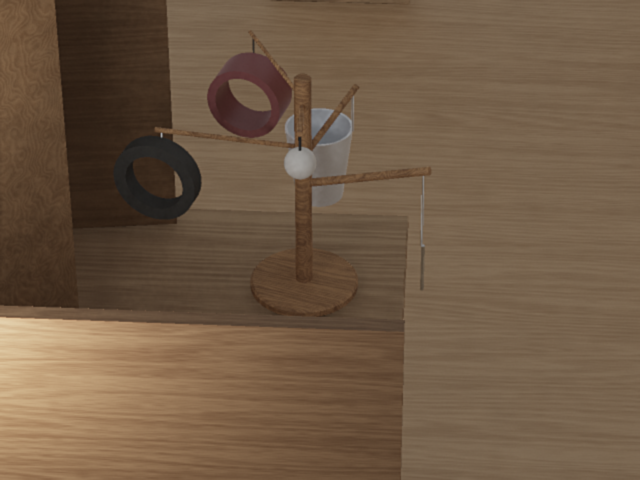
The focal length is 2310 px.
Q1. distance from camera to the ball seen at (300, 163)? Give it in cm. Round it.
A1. 282

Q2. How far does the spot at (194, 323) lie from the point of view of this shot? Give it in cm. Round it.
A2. 237

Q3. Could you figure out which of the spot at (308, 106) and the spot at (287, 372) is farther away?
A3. spot at (308, 106)

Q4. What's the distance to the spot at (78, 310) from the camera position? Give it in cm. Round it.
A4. 239

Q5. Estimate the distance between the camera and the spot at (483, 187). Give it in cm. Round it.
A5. 454

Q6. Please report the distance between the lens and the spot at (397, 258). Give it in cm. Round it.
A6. 310

